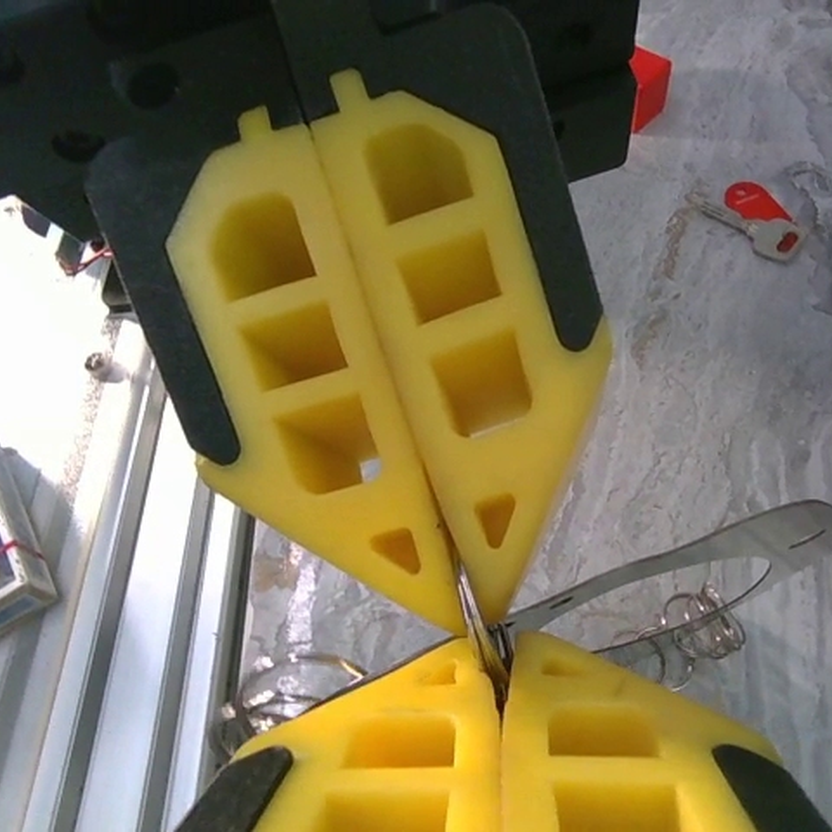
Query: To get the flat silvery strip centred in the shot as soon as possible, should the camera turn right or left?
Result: right
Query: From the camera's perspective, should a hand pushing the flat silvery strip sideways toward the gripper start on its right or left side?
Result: right
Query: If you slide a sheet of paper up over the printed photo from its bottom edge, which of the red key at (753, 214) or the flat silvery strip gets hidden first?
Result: the flat silvery strip
